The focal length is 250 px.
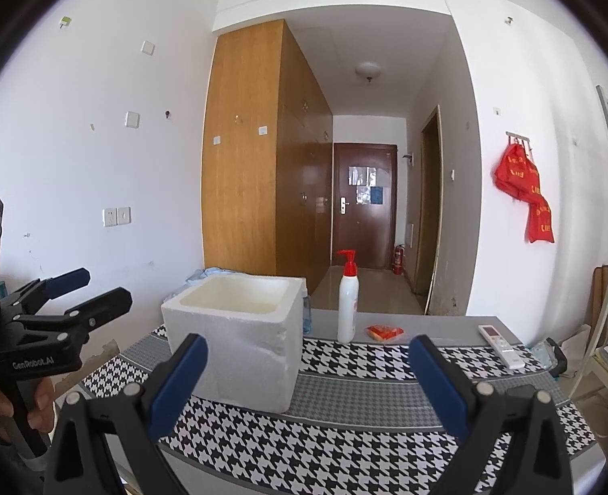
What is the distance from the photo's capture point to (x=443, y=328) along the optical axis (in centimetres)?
52.4

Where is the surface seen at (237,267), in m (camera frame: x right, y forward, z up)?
(-0.469, 1.684, -0.133)

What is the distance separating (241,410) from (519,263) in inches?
65.09

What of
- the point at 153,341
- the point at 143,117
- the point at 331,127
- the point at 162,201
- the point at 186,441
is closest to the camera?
the point at 186,441

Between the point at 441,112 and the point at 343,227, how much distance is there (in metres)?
2.479

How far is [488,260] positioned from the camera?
1.160m

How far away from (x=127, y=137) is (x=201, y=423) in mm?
1339

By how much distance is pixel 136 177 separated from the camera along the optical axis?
1.073 m

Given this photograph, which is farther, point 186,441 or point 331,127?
point 331,127

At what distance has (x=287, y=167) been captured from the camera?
1.734 m

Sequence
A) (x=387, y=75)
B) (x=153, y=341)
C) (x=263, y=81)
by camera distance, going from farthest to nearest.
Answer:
1. (x=387, y=75)
2. (x=263, y=81)
3. (x=153, y=341)

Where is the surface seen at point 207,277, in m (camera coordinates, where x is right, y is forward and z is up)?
(-0.170, 0.409, -0.052)

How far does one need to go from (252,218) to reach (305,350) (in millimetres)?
1239

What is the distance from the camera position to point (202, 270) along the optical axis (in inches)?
66.62

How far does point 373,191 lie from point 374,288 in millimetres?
1580

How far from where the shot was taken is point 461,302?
4.401 ft

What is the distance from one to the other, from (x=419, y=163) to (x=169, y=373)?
321.6 centimetres

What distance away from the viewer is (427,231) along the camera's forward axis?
2.591 meters

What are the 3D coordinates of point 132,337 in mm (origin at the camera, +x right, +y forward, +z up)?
(-952, 1052, -472)

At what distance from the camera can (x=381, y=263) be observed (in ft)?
12.749

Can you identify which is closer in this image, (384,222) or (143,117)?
(143,117)

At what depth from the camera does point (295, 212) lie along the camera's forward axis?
1.993 m
